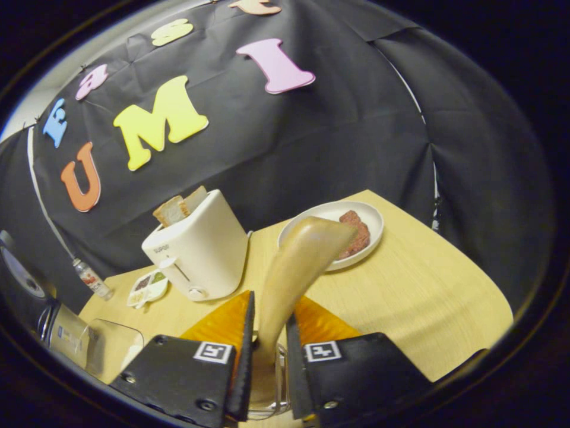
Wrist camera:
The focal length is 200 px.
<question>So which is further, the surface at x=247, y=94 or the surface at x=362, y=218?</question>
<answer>the surface at x=247, y=94</answer>
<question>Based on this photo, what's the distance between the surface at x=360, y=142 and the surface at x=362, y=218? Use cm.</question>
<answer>35.0 centimeters</answer>
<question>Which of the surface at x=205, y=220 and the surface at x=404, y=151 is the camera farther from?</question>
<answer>the surface at x=404, y=151</answer>
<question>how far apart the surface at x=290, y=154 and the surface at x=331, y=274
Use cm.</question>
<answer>42.3 centimeters</answer>
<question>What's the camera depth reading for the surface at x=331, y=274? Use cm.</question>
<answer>27.3 centimeters</answer>
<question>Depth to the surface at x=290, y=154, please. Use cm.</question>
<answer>55.6 centimeters</answer>
